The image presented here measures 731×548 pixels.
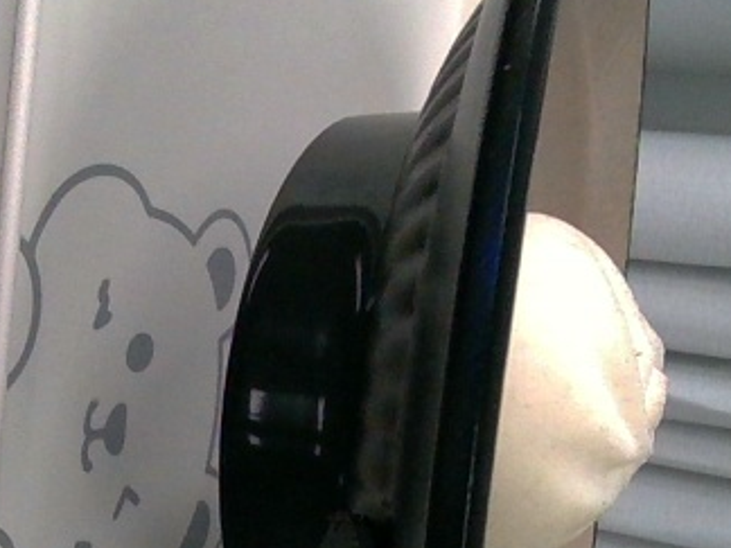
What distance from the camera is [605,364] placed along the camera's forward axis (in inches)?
5.55

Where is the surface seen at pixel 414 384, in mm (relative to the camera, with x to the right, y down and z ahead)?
(4, 9, 76)

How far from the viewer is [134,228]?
189mm

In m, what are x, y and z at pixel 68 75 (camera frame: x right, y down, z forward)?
(-0.055, -0.037, 0.165)

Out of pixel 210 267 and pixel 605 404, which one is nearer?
pixel 605 404

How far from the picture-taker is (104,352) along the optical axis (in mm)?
184

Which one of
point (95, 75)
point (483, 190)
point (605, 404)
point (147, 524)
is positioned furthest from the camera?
point (147, 524)

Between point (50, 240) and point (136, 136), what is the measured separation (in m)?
0.03

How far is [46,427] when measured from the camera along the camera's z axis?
168 millimetres

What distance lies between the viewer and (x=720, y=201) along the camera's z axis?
15.63 inches

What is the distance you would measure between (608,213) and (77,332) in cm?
13.0

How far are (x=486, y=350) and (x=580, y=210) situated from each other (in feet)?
0.50

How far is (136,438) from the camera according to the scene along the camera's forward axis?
19.9 cm

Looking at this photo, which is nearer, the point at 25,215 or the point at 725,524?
the point at 25,215

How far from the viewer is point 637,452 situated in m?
0.14

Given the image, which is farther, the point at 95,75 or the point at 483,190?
the point at 95,75

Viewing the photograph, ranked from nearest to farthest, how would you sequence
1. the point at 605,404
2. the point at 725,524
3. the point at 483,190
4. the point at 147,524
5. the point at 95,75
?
the point at 483,190 < the point at 605,404 < the point at 95,75 < the point at 147,524 < the point at 725,524

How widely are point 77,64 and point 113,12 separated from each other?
0.02 m

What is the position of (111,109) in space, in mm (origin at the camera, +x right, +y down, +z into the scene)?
(-51, -33, 178)

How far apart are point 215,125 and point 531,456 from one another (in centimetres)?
12.0

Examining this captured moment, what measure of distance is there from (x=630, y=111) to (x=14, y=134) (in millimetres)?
141

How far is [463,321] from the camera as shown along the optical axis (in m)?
0.07

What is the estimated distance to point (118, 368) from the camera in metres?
0.19
